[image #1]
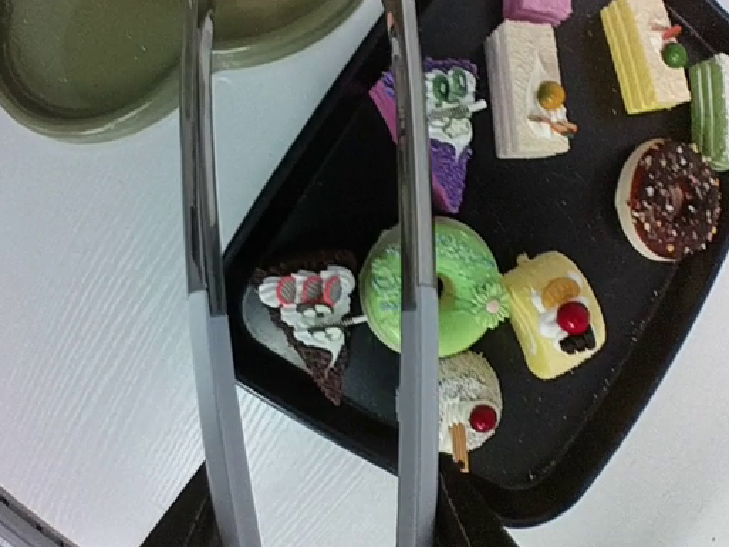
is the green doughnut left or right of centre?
right

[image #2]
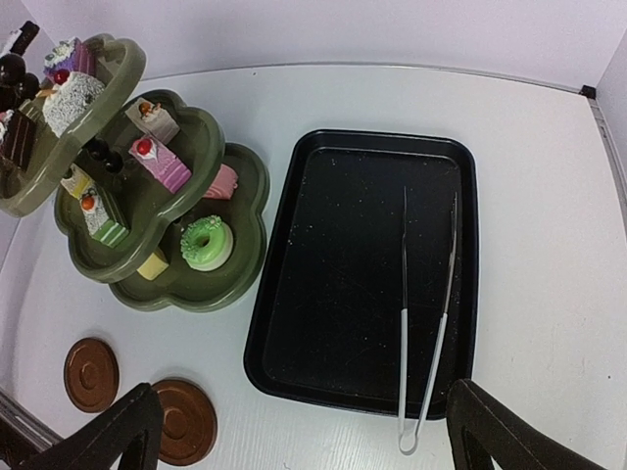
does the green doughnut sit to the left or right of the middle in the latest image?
left

